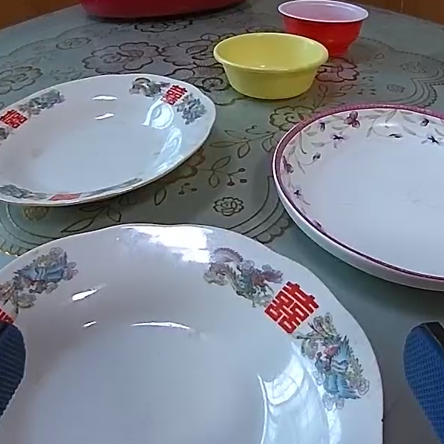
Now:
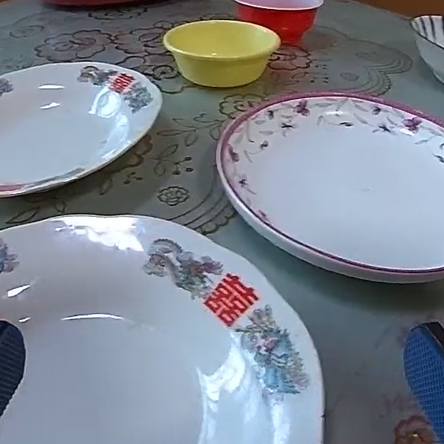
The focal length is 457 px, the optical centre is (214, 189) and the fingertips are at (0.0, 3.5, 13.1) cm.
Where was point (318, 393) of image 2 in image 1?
[378, 399]
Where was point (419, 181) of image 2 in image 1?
out of view
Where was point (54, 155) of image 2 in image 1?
[108, 165]
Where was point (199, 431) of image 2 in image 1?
[260, 435]
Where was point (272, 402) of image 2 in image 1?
[329, 407]
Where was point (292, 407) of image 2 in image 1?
[351, 412]
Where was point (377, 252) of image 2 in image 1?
[430, 262]
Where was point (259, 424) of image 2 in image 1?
[317, 428]
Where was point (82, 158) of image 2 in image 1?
[138, 169]
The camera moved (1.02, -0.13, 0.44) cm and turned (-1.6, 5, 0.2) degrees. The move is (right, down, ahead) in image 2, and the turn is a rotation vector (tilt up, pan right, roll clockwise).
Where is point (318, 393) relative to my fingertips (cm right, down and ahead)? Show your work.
Same point in image 1: (378, 399)
Lens distortion: too large to triangulate
Depth ≈ 16.0 cm
Right of the camera ≈ 4.0 cm
Down from the camera ≈ 7.9 cm
From the fingertips = (right, down, depth) - fingertips = (4.0, 7.9, 16.0) - (0.0, 3.5, 13.1) = (4.0, 4.4, 2.9) cm
If I closed now, would that point be between the fingertips? no
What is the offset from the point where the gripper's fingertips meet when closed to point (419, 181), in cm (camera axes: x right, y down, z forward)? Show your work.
Same point in image 1: out of view, so can't triangulate
Depth ≈ 32.4 cm
Right of the camera ≈ 15.6 cm
Down from the camera ≈ -0.6 cm
From the fingertips = (right, down, depth) - fingertips = (15.6, -0.6, 32.4) - (0.0, 3.5, 13.1) = (15.6, -4.1, 19.3) cm
If I closed now, would that point be between the fingertips? no
